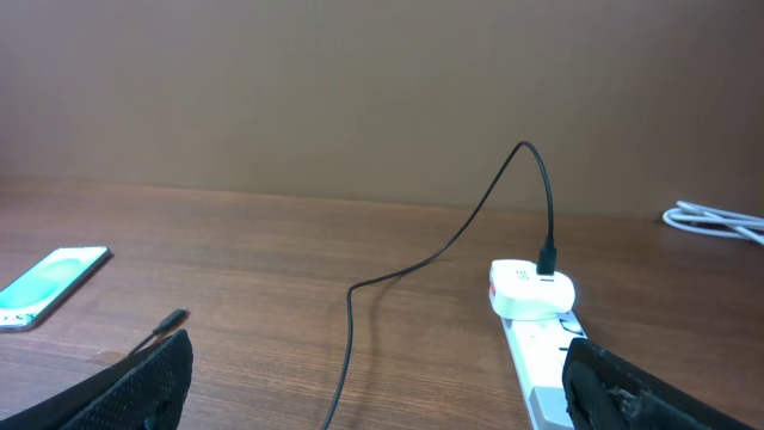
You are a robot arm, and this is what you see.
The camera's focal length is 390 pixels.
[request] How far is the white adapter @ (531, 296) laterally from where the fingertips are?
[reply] Should be 130 mm right.
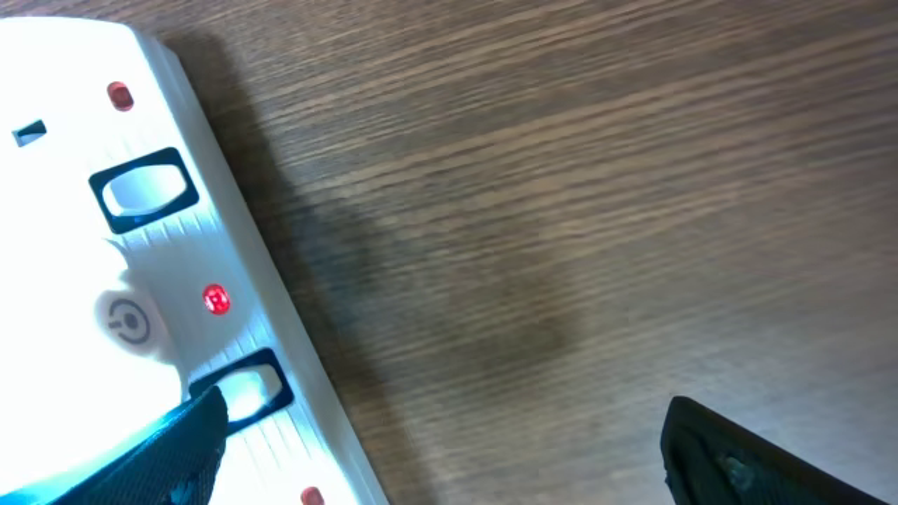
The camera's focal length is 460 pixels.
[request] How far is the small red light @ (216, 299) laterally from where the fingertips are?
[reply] Should be 55 mm left.
